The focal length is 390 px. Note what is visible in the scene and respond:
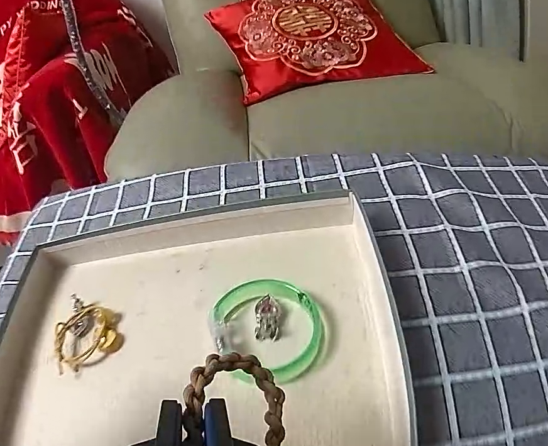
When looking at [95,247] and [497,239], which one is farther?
[95,247]

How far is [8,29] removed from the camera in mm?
1061

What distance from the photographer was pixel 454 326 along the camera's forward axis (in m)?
0.24

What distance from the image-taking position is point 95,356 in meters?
0.25

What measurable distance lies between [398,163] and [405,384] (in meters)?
0.24

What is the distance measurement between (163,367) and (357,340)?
0.436ft

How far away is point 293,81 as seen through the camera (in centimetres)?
75.5

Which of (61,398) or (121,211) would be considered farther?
(121,211)

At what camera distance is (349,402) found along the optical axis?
0.691 ft

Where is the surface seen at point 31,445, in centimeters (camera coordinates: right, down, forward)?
(-16.9, 15.2, 19.9)

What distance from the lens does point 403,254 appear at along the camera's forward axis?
0.29m

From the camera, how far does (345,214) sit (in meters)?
0.31

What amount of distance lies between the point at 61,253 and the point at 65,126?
1.777ft

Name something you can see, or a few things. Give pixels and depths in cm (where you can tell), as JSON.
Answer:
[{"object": "brown braided bracelet", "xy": [266, 389]}, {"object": "armchair", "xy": [325, 94], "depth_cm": 72.0}, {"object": "gold bangle", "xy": [87, 339]}, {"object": "red cushion", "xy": [310, 34], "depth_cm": 78.3}, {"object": "green bangle", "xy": [317, 329]}, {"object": "table", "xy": [514, 326], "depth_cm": 23.4}]

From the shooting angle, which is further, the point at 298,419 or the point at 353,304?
the point at 353,304

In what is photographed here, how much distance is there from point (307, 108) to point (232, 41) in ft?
1.07

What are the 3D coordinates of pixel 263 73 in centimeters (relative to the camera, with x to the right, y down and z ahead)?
(-1.0, -31.7, 78.0)

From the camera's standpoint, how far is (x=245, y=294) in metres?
0.28
